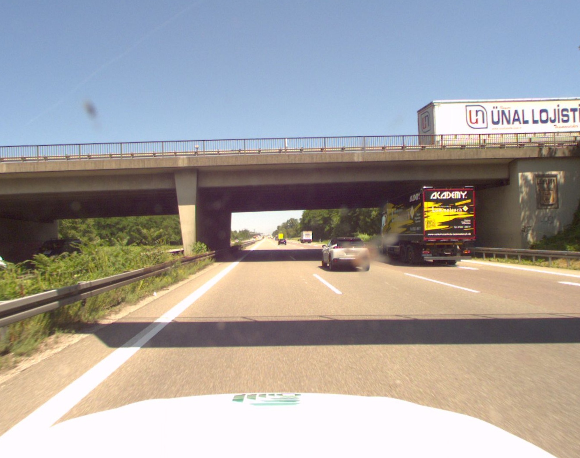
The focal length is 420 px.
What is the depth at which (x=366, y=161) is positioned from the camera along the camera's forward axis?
86.5 ft

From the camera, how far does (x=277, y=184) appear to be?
2706 centimetres

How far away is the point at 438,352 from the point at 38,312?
570cm

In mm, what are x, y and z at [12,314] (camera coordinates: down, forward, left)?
(1125, 5342, 3689)

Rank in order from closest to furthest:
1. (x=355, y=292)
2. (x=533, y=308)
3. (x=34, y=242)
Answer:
(x=533, y=308)
(x=355, y=292)
(x=34, y=242)

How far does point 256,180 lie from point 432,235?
452 inches

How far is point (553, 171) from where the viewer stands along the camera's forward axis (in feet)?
92.3

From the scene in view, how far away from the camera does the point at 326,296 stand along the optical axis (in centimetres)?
1097

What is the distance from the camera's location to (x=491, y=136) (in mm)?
30365

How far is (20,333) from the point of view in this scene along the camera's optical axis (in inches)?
237

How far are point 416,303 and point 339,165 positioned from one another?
720 inches

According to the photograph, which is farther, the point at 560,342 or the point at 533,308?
the point at 533,308

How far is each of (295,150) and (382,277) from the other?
13334 millimetres

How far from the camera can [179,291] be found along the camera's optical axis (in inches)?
482

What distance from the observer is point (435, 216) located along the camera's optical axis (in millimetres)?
20554

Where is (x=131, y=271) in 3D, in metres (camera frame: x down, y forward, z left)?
(1.10, 10.86, 4.21)

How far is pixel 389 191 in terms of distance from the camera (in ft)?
120

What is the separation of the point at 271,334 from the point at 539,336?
4.05 m

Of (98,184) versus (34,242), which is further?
(34,242)

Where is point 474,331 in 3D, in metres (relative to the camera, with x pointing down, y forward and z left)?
(1.62, 6.98, -2.91)

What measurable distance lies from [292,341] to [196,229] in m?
21.5

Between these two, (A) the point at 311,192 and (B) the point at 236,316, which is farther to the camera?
(A) the point at 311,192

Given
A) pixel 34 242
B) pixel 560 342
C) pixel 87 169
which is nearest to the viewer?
pixel 560 342
